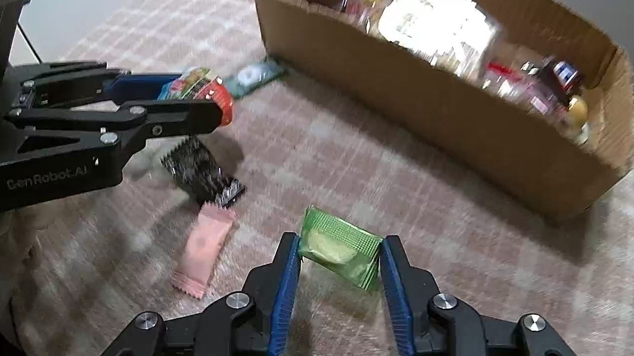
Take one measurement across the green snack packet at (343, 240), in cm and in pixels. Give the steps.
Physical size ≈ 1.9 cm
Opposite edges: (330, 269), (351, 224)
Size in pixels = sqrt((351 - 330)^2 + (269 - 224)^2) = 50 px
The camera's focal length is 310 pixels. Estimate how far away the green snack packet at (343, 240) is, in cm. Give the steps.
Distance = focal length * physical size / size in pixels = 310 * 1.9 / 50 = 11.8 cm
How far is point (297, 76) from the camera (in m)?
0.217
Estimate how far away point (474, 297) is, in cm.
13.1
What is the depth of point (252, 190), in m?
0.168
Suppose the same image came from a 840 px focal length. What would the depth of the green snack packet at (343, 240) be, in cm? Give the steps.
Distance = focal length * physical size / size in pixels = 840 * 1.9 / 50 = 31.9 cm
